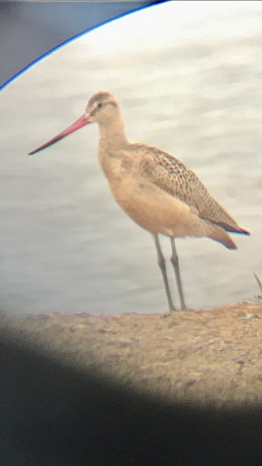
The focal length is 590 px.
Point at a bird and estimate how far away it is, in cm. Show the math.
Pixel: (153, 188)
Opposite edges: (85, 107), (227, 247)
Apparent span = √((227 - 85)² + (247 - 107)²) = 199 px
Real span ≈ 30.0 cm
Distance = focal length · real span / apparent span = 590 · 30.0 / 199 = 88.9 cm
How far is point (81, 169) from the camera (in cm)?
89.6
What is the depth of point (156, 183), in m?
0.888
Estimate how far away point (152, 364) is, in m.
0.871
